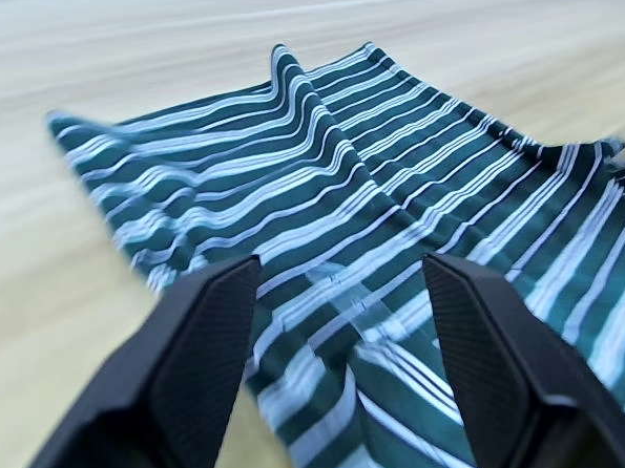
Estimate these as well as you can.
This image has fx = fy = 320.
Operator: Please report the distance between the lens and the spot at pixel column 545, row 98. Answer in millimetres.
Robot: 331 mm or so.
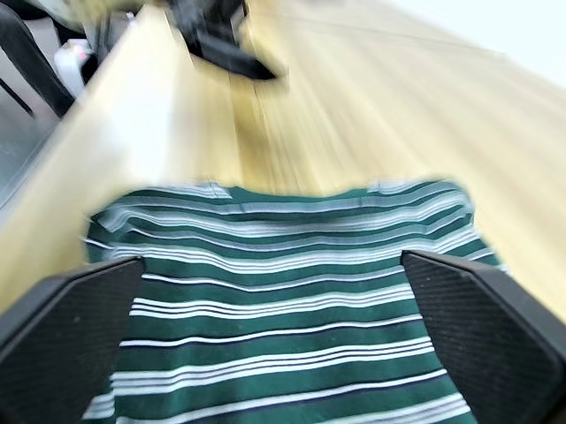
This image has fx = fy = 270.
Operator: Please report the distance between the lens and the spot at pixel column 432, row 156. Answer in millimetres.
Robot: 311 mm or so.
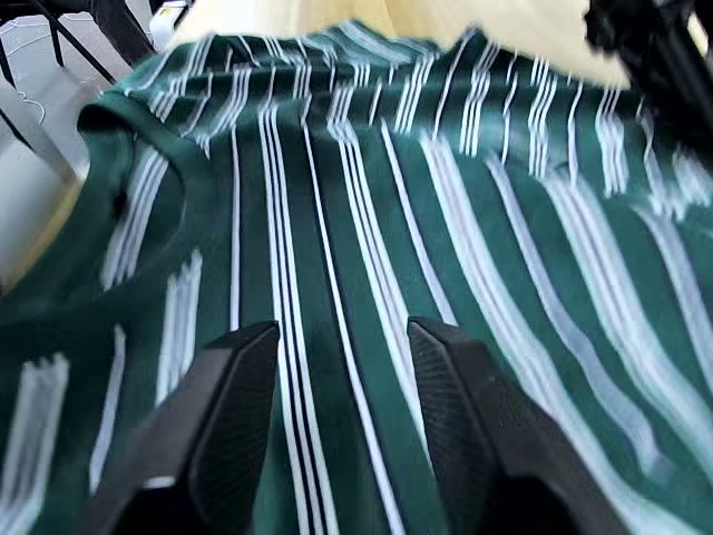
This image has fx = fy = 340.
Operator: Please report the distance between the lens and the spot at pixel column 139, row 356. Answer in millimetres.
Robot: 129 mm or so.
